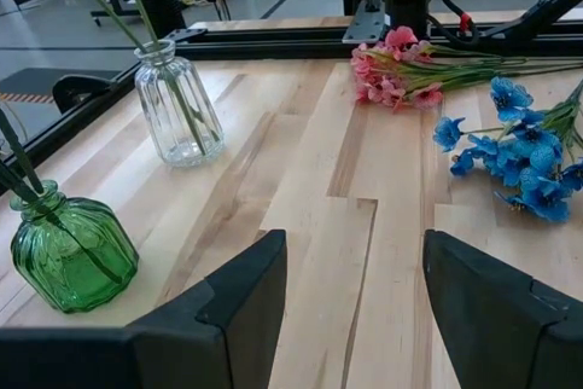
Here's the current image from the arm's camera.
**How far off are the gripper fingertips from the blue sprig @ (535,163)?
(A) 10.5 cm (B) 86.2 cm (C) 42.8 cm (D) 21.2 cm**
(D) 21.2 cm

**Up or down in my own frame, to aim at the pink sprig @ (400,65)?
(A) down (B) up**
(B) up

**What's the along-axis gap between the gripper tips and the pink sprig @ (400,65)?
(A) 8.9 cm (B) 34.0 cm (C) 17.4 cm (D) 66.4 cm**
(B) 34.0 cm

